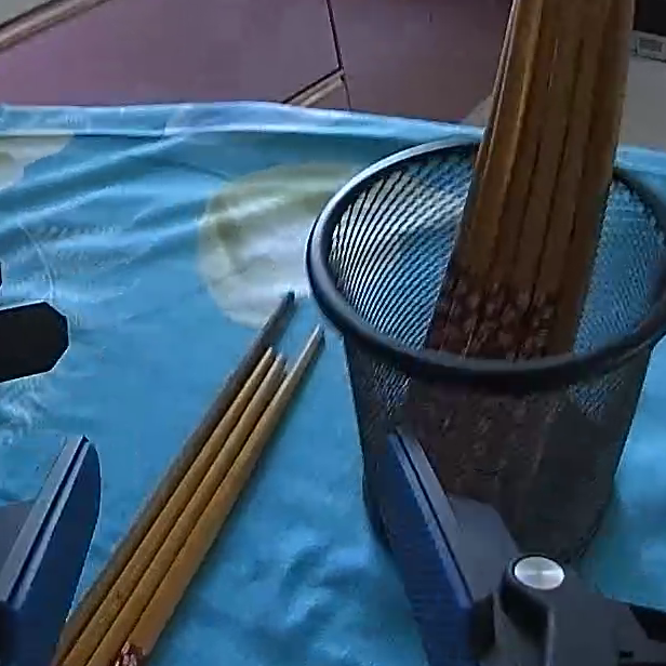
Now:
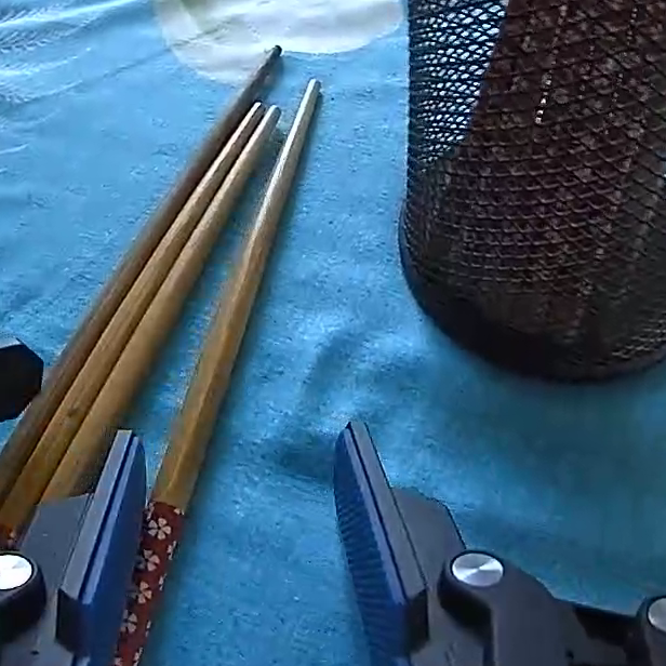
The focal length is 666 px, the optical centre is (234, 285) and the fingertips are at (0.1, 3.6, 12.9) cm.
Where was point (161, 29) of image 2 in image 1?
[200, 265]
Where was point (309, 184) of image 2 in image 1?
[303, 421]
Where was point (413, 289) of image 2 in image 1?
[367, 512]
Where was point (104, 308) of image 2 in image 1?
[144, 518]
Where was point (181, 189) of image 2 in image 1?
[206, 426]
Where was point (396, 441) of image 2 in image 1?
[340, 631]
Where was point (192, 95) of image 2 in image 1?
[221, 337]
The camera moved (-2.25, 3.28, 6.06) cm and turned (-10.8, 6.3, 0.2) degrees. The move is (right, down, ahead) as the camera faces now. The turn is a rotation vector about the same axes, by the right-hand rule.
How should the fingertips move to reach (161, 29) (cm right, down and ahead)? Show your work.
Match in image 1: (200, 265)
Lens distortion: too large to triangulate
Estimated depth ≈ 25.4 cm
Right of the camera ≈ -2.9 cm
Down from the camera ≈ -10.3 cm
Offset = (right, down, depth) - fingertips = (-2.9, -10.3, 25.4) - (0.1, 3.6, 12.9) = (-3.0, -13.9, 12.5) cm
Would closing now pinch that exact spot? no
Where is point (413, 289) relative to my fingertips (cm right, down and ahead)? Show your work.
Match in image 1: (367, 512)
Lens distortion: large, but it has little effect on this depth
With the camera's turn undone = (367, 512) rotated by (10.8, -6.3, -0.2) degrees = (288, 376)
Disparity in x = 288 - 413 = -125 px
Pixels from centre = 288 - 234 = 54 px
Depth = (focal length × move right - pixels from centre × move ahead) / disparity = (666 × (-2.25) - 54 × 6.06) / (-125) = (-1498.5 - 327.24) / (-125) = -1825.74 / (-125) = 14.6 cm
Right of the camera = (x - centre x) × depth / focal length = (413 - 234) × 14.6 / 666 = 3.9 cm
Down from the camera = (y - centre y) × depth / focal length = (289 - 285) × 14.6 / 666 = 0.1 cm
Offset = (right, down, depth) - fingertips = (3.9, 0.1, 14.6) - (0.1, 3.6, 12.9) = (3.8, -3.5, 1.7) cm
Would closing now pinch that exact spot? no
